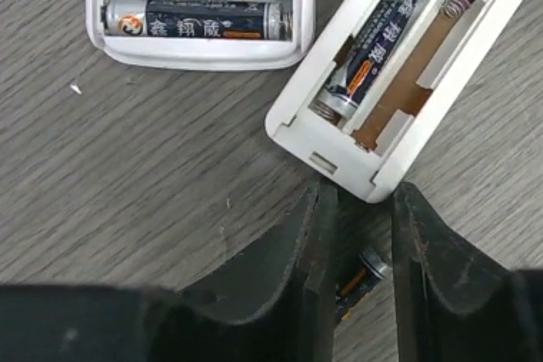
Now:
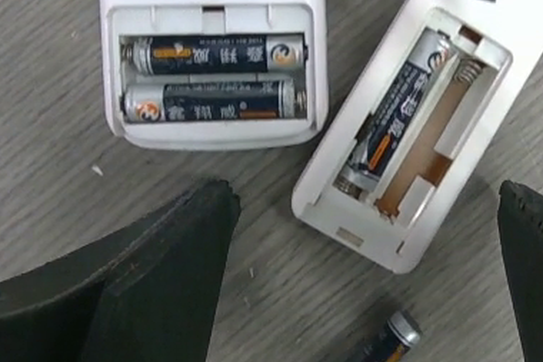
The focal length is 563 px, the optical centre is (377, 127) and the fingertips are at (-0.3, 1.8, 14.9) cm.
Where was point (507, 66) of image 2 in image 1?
out of view
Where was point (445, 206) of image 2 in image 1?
[422, 138]
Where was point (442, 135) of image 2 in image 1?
[425, 69]
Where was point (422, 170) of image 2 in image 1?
[402, 103]
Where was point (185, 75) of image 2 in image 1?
out of view
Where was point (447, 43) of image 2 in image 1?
out of view
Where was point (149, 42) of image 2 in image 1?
out of view
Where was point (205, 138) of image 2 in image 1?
[186, 56]
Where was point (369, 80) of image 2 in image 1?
[353, 4]
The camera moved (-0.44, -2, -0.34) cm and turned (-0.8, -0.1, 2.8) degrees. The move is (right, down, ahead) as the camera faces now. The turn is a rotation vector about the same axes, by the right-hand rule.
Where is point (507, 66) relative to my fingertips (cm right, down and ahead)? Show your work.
In image 1: out of view, so can't triangulate
Depth ≈ 13.7 cm
Right of the camera = (x − centre x) × depth ÷ focal length = (507 − 377) × 13.7 ÷ 563 = 3.2 cm
Down from the camera = (y − centre y) × depth ÷ focal length = (66 − 127) × 13.7 ÷ 563 = -1.5 cm
From the fingertips = (right, down, depth) − fingertips = (3.2, -1.5, 13.7) − (-0.3, 1.8, 14.9) = (3.5, -3.3, -1.2) cm
Would closing now pinch that exact spot? no
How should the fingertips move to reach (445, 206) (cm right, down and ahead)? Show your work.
In image 1: (422, 138)
Lens distortion: small
With the camera's turn undone = (422, 138) rotated by (0.8, 0.1, -2.8) degrees = (423, 128)
Parallax in y = 128 − 206 = -78 px
Pixels from centre = 128 − 127 = 1 px
Depth = (focal length × move down − pixels from centre × move ahead) ÷ parallax = (563 × (-2) − 1 × (-0.34)) ÷ (-78) = (-1126 − (-0.34)) ÷ (-78) = -1125.66 ÷ (-78) = 14.4 cm
Right of the camera = (x − centre x) × depth ÷ focal length = (445 − 377) × 14.4 ÷ 563 = 1.7 cm
Down from the camera = (y − centre y) × depth ÷ focal length = (206 − 127) × 14.4 ÷ 563 = 2.0 cm
From the fingertips = (right, down, depth) − fingertips = (1.7, 2.0, 14.4) − (-0.3, 1.8, 14.9) = (2.0, 0.2, -0.5) cm
Would closing now pinch that exact spot? maybe
